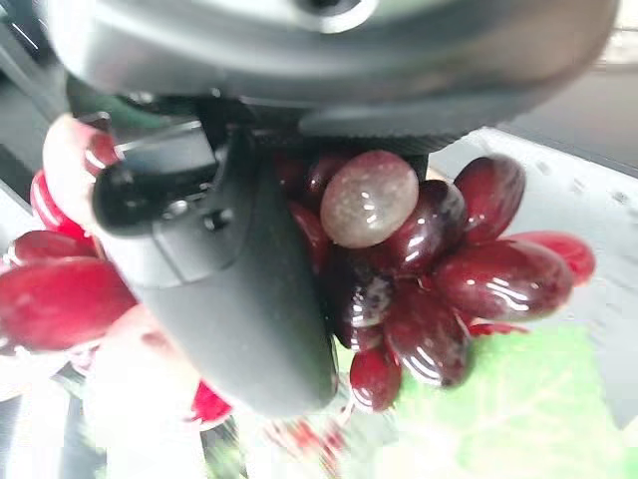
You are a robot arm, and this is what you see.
Query: Pixel (306,329) closer than pixel (349,49)?
Result: No
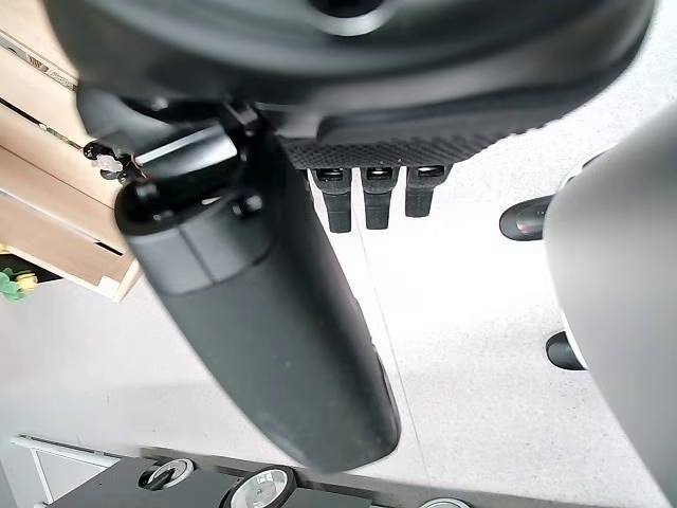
Query: Pixel (368,139) closer than pixel (585,449)?
Result: Yes
